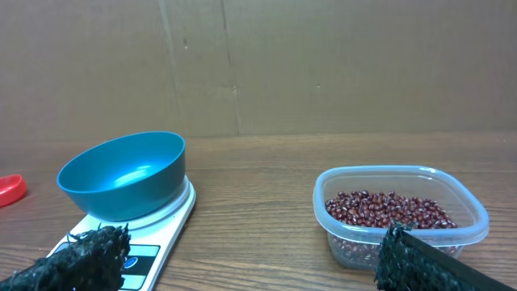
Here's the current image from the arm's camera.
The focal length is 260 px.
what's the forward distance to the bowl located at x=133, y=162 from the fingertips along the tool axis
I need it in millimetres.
315 millimetres
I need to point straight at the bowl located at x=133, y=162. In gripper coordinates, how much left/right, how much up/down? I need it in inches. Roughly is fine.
left 8 inches, down 6 inches
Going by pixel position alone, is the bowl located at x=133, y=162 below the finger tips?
no
